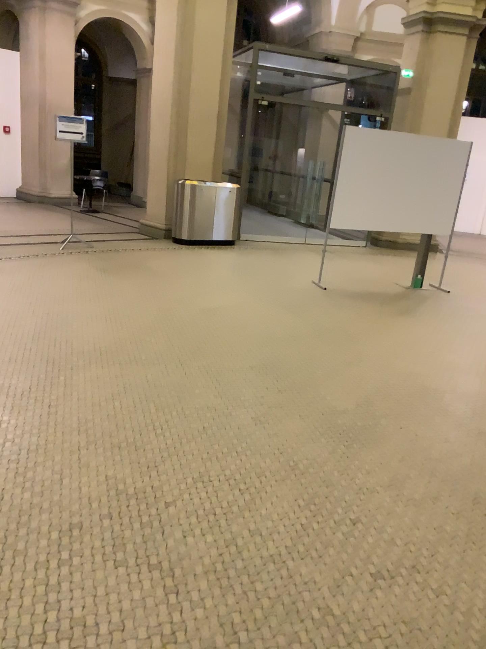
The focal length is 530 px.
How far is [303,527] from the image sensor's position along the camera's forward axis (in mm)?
2271

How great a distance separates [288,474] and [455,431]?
4.14ft

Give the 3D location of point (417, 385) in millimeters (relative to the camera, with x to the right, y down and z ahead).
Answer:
(1300, 502, 3955)

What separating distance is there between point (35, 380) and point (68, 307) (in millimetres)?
1566

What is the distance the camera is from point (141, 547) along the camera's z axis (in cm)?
205

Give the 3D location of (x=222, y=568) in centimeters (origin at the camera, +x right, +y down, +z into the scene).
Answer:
(-7, 93, 200)

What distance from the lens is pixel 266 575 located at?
1979 millimetres

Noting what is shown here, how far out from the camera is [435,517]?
7.97ft

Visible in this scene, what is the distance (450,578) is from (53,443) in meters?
1.90

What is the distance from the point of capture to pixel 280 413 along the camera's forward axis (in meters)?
3.29

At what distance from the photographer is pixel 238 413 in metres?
3.22

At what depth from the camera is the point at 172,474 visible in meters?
2.55

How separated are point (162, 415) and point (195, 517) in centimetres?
92

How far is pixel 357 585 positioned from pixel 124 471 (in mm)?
1151

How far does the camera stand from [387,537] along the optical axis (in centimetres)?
226

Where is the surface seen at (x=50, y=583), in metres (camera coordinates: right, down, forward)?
(-0.66, 0.92, 1.85)

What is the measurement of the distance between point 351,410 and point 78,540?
1937 mm

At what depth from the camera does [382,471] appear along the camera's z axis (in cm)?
276
